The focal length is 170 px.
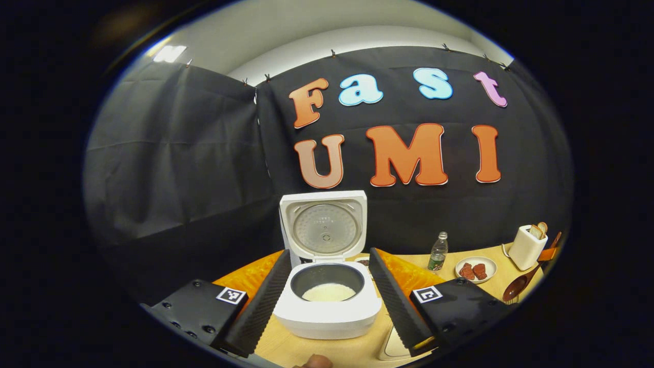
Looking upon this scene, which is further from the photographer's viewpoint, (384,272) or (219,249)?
(219,249)

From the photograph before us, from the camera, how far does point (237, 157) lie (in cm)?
84.2

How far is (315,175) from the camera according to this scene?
93.1 cm

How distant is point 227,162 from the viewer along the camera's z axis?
763 millimetres

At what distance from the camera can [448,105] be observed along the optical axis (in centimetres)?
49.2

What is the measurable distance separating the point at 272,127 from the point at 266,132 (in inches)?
2.65

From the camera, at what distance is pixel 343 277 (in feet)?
1.426

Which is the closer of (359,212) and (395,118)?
(359,212)

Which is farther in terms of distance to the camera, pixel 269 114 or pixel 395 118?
pixel 269 114

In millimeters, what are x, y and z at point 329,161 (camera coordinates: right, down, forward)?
(15, -136, 861)

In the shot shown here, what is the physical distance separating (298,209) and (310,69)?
1.014 m

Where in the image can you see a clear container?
(393, 348)

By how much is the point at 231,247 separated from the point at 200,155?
1.810 ft

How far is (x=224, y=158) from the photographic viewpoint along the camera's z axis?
0.749 metres

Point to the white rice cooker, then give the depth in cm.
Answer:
(326, 310), 25.1 cm

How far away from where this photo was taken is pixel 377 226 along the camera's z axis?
2.480 feet

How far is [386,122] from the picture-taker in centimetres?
66.3

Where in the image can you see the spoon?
(516, 287)

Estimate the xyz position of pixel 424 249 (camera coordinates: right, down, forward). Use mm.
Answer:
(480, 361, 646)

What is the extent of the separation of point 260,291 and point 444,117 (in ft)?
2.657
